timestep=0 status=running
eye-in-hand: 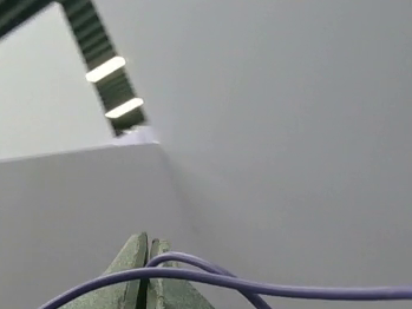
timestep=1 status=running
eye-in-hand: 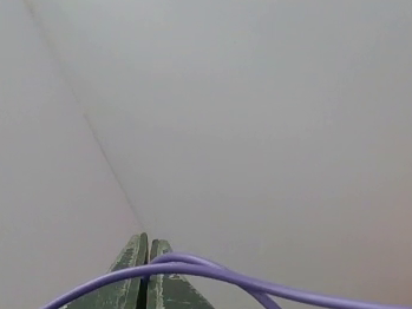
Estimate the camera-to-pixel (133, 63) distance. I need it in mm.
563 mm
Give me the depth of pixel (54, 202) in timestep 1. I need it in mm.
483 mm
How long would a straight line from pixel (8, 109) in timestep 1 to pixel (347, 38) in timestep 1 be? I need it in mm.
370 mm
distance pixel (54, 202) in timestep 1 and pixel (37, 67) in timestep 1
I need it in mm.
163 mm
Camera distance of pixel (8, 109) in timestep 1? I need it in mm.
464 mm
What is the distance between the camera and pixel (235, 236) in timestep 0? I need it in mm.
690 mm
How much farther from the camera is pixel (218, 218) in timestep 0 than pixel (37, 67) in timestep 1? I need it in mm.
166 mm
